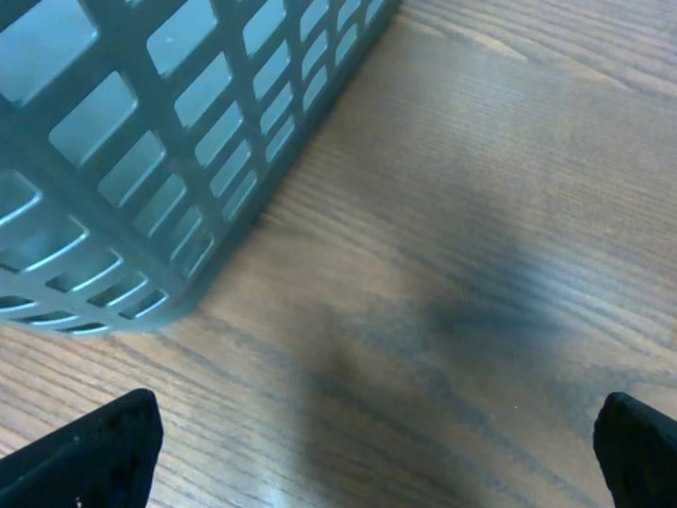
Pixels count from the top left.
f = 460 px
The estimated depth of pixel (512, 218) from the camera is 9.9 in.
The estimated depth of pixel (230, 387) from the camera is 8.8 in.
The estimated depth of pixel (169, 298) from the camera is 8.0 in.
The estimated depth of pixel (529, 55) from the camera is 11.9 in.
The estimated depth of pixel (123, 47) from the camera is 4.4 in.
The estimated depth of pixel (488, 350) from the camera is 8.8 in.
